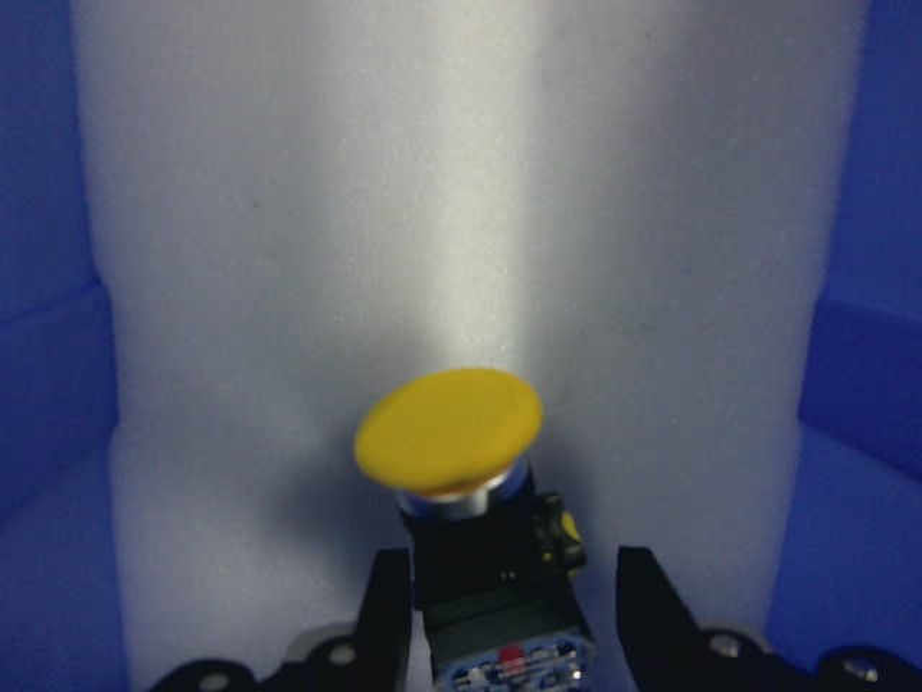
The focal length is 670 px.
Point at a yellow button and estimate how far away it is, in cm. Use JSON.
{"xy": [448, 431], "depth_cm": 14.3}
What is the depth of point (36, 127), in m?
0.12
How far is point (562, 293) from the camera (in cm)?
16.5
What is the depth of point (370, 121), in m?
0.15
